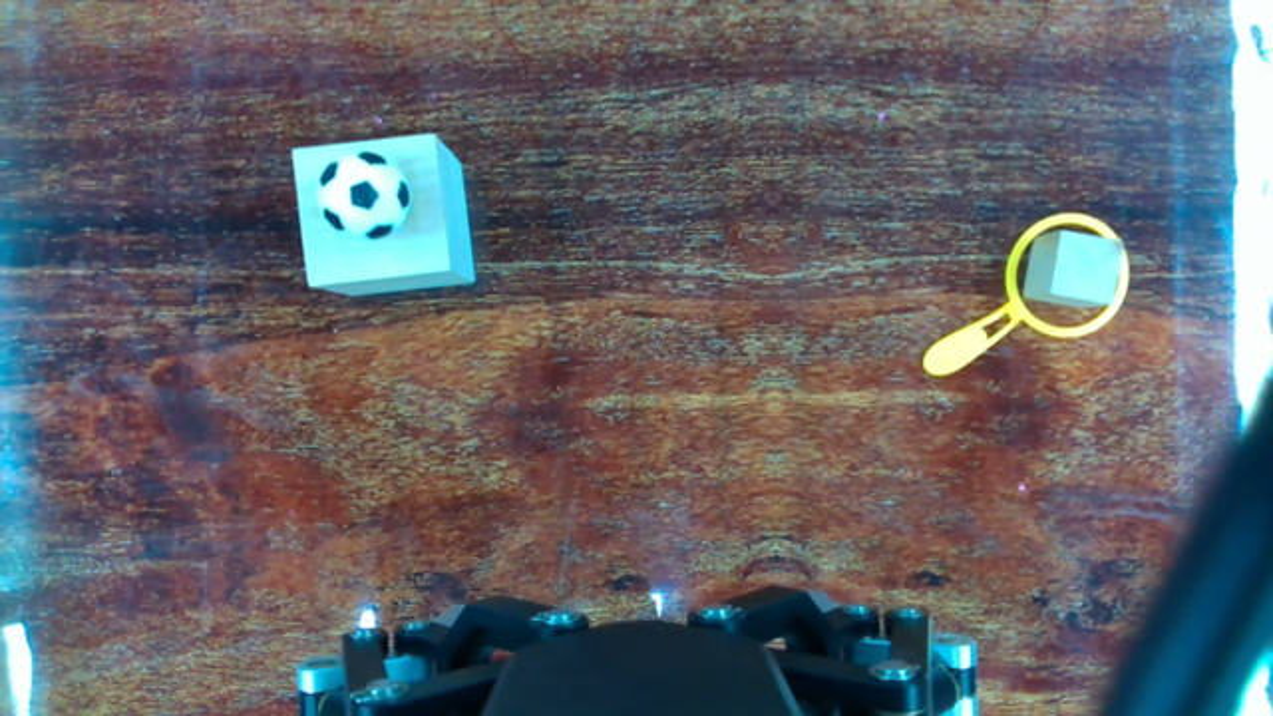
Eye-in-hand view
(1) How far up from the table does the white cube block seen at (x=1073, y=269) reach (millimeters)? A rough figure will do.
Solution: I'd say 31 millimeters.
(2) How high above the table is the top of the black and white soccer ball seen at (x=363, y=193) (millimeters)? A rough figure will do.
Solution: Its top is 95 millimeters up.
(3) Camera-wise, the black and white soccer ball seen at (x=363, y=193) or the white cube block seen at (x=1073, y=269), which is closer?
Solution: The black and white soccer ball is the nearer one.
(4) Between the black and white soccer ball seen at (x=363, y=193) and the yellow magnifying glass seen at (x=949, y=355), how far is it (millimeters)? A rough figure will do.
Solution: Estimated: 285 millimeters.
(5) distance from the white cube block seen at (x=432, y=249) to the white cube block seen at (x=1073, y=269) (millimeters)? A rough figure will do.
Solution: Roughly 291 millimeters in a straight line.
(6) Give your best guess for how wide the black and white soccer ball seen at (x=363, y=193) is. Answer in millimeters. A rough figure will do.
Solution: Something like 34 millimeters.
